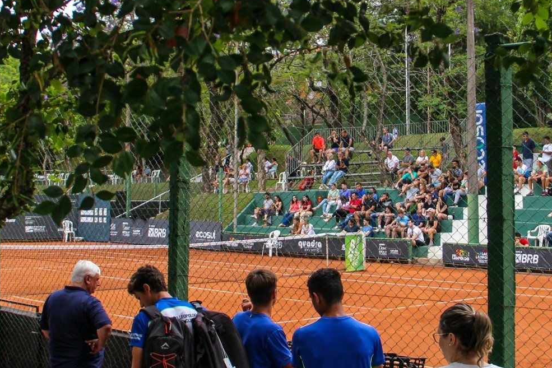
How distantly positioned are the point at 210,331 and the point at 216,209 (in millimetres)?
8057

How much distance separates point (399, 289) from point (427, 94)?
7931mm

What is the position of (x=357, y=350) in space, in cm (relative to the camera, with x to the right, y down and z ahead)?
(46, 94, 485)

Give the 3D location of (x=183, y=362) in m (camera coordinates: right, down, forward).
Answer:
(-0.54, 1.04, 5.06)

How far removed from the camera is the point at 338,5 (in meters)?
2.58

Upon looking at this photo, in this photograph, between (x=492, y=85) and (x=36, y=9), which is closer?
(x=36, y=9)

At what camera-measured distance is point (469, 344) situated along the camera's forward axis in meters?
3.60

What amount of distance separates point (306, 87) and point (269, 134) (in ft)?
46.5

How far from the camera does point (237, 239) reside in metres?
22.3

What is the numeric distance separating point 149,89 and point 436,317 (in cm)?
1472

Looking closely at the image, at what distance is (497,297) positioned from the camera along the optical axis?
484 cm

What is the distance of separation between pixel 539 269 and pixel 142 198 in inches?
339

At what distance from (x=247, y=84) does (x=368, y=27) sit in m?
0.93

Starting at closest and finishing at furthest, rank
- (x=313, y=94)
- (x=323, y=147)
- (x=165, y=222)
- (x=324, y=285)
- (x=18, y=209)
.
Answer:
(x=18, y=209) → (x=324, y=285) → (x=323, y=147) → (x=313, y=94) → (x=165, y=222)

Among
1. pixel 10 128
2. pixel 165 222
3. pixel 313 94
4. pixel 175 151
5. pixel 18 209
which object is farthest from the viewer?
pixel 165 222

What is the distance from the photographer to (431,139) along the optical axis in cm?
904

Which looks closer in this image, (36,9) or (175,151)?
(175,151)

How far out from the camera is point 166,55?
7.38 feet

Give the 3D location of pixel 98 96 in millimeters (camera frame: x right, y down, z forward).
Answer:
(-444, -218, 2188)

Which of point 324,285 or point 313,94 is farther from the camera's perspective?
point 313,94

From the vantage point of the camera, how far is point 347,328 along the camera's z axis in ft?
16.0

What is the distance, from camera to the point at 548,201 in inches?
431

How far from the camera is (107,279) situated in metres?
24.0
